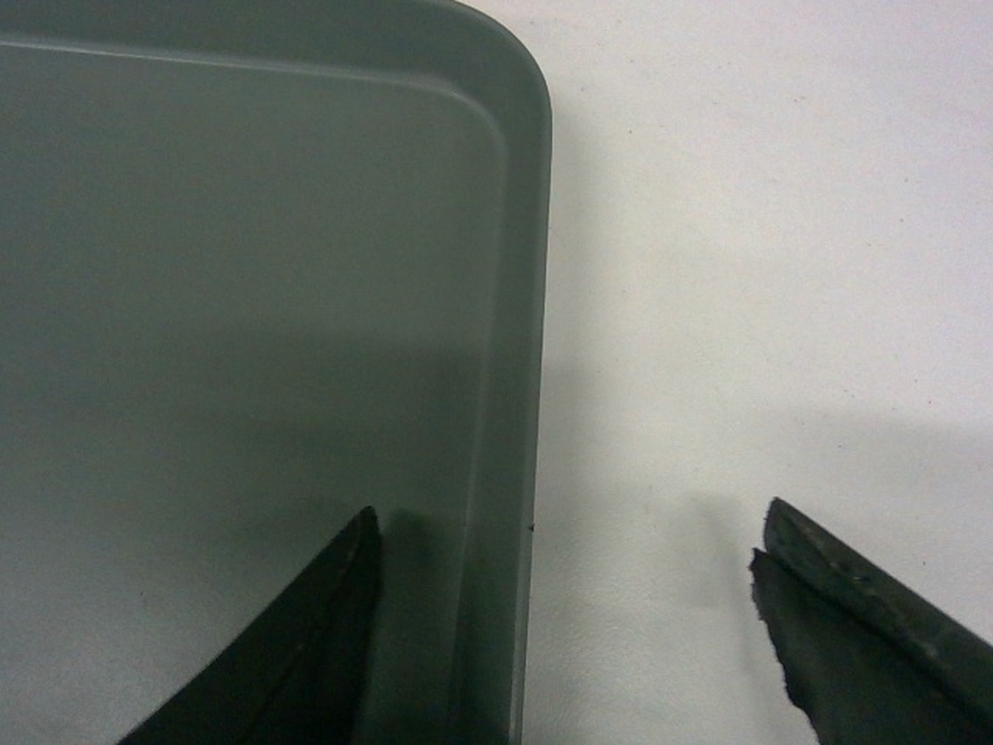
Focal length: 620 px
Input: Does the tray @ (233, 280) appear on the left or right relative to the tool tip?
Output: left
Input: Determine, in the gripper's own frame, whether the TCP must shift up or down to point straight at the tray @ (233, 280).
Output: up
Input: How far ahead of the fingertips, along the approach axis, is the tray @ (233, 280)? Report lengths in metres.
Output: 0.041 m
